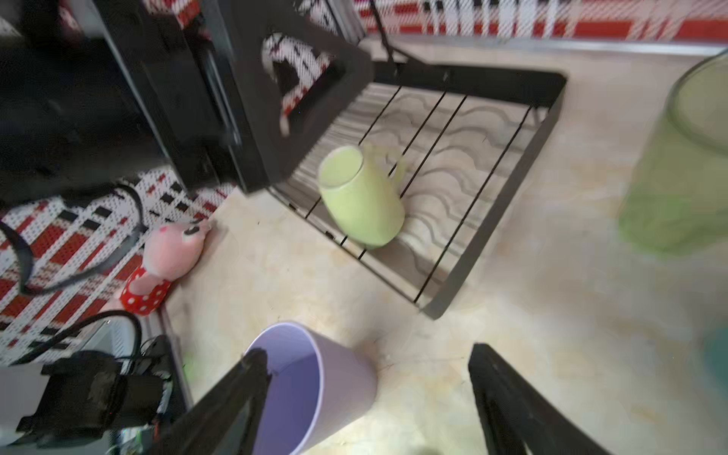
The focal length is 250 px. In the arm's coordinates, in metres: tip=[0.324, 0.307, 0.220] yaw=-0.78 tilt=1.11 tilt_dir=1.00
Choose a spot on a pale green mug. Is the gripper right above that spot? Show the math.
Pale green mug: at (357, 190)
Going straight down, the gripper lands at: (450, 397)
Error right in the image ≈ -0.046 m
Error up in the image ≈ 0.165 m
Image right, in the arm's axes = (cos(yaw), sin(yaw)) = (cos(-0.78), sin(-0.78)) = (0.711, -0.703)
Image up, in the arm's axes = (-sin(yaw), cos(yaw)) = (0.703, 0.711)
Move = error right × image right + error up × image up = -0.046 × (0.711, -0.703) + 0.165 × (0.703, 0.711) = (0.083, 0.150) m
Target = tip + move = (0.324, 0.307) + (0.083, 0.150) = (0.407, 0.457) m
Distance to move = √(0.083² + 0.150²) = 0.171 m
Lined up (within 0.02 m)? 0.171 ≥ 0.02, so no
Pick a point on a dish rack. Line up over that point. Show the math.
Dish rack: at (466, 122)
Going straight down, the gripper lands at: (450, 397)
Error right in the image ≈ 0.084 m
Error up in the image ≈ 0.312 m
Image right, in the arm's axes = (cos(yaw), sin(yaw)) = (cos(-0.78), sin(-0.78)) = (0.711, -0.703)
Image up, in the arm's axes = (-sin(yaw), cos(yaw)) = (0.703, 0.711)
Move = error right × image right + error up × image up = 0.084 × (0.711, -0.703) + 0.312 × (0.703, 0.711) = (0.279, 0.163) m
Target = tip + move = (0.324, 0.307) + (0.279, 0.163) = (0.603, 0.470) m
Distance to move = √(0.279² + 0.163²) = 0.323 m
Lined up already (within 0.02 m)? 0.323 ≥ 0.02, so no
